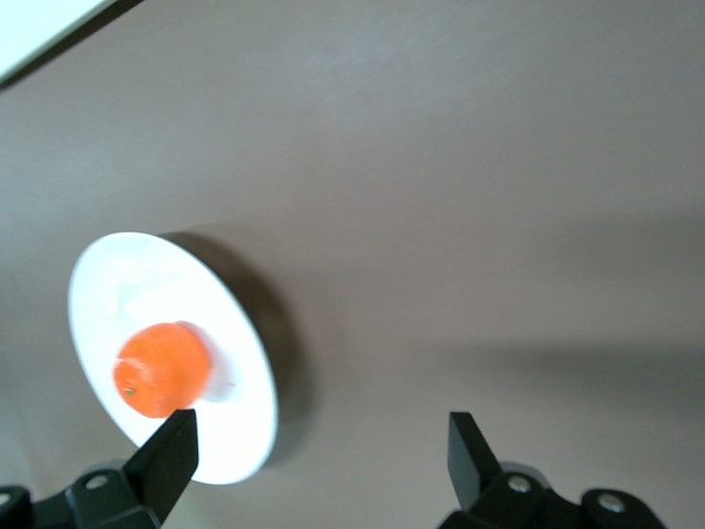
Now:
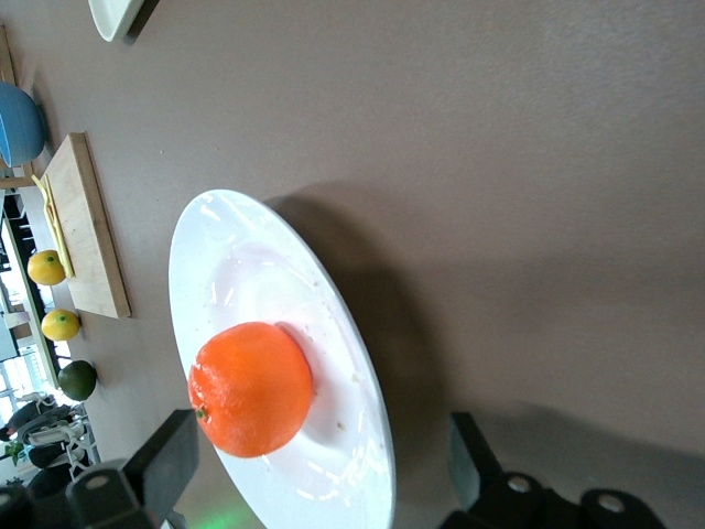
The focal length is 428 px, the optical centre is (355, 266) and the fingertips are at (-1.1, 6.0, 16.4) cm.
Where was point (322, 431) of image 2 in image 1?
[218, 390]
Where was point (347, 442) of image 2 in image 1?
[238, 394]
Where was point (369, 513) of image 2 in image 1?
[256, 437]
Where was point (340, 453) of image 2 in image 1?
[232, 403]
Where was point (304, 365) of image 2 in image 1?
[201, 348]
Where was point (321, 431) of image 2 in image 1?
[216, 393]
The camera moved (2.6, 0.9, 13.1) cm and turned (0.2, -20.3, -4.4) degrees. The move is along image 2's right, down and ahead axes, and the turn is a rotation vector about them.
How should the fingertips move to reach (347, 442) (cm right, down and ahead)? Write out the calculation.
In image 1: (238, 394)
Lens distortion: small
Without the rotation = (238, 394) rotated by (-0.2, 20.3, 4.4) degrees = (383, 388)
Shift in y = 388 - 442 = -54 px
Pixels from centre = 388 - 266 = 122 px
Depth = (focal length * move down - pixels from centre * move ahead) / shift = (428 * 0.9 - 122 * 13.1) / (-54) = (385.2 - 1598.2) / (-54) = -1213 / (-54) = 22.5 cm
Right of the camera = (x - centre x) * depth / focal length = (347 - 355) * 22.5 / 428 = -0.4 cm
Down from the camera = (y - centre y) * depth / focal length = (442 - 266) * 22.5 / 428 = 9.3 cm
From the fingertips = (right, down, depth) - fingertips = (-0.4, 9.3, 22.5) - (-1.1, 6.0, 16.4) = (0.7, 3.3, 6.1) cm
Between the fingers? no
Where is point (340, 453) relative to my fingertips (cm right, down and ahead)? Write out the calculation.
In image 1: (232, 403)
Lens distortion: small
Without the rotation = (232, 403) rotated by (-0.2, 20.3, 4.4) degrees = (377, 395)
Shift in y = 395 - 453 = -58 px
Pixels from centre = 395 - 266 = 129 px
Depth = (focal length * move down - pixels from centre * move ahead) / shift = (428 * 0.9 - 129 * 13.1) / (-58) = (385.2 - 1689.9) / (-58) = -1304.7 / (-58) = 22.5 cm
Right of the camera = (x - centre x) * depth / focal length = (340 - 355) * 22.5 / 428 = -0.8 cm
Down from the camera = (y - centre y) * depth / focal length = (453 - 266) * 22.5 / 428 = 9.8 cm
From the fingertips = (right, down, depth) - fingertips = (-0.8, 9.8, 22.5) - (-1.1, 6.0, 16.4) = (0.3, 3.8, 6.1) cm
Between the fingers? no
